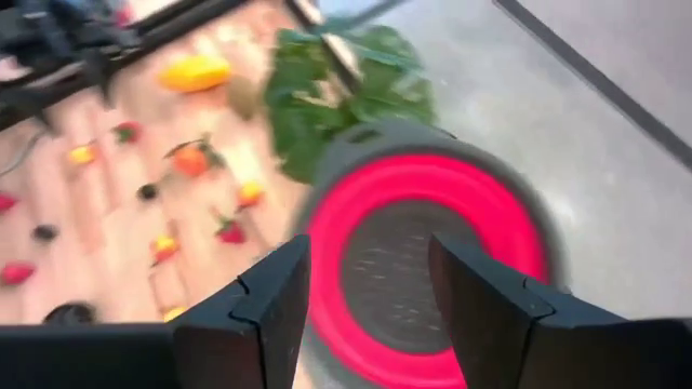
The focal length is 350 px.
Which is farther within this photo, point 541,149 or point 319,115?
point 541,149

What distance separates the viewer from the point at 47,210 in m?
0.572

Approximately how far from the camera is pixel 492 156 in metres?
0.277

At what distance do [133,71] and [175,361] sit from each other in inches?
30.58

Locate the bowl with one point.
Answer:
(422, 264)

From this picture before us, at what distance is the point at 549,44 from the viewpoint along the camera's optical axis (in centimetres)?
164.3

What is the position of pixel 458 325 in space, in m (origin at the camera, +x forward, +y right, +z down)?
(0.086, 0.028, 0.032)

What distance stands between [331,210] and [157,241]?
0.331 m

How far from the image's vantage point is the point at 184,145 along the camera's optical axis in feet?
1.912

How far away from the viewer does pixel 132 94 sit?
0.643m

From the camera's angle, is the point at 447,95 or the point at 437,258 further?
the point at 447,95

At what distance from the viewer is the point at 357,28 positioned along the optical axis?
0.367 metres

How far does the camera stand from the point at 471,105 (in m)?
1.571

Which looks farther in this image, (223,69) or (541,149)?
(541,149)

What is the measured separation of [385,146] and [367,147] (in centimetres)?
1.5

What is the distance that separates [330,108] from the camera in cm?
31.6

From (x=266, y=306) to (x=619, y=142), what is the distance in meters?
1.791

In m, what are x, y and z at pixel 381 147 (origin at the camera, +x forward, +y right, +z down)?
(0.291, 0.031, -0.038)
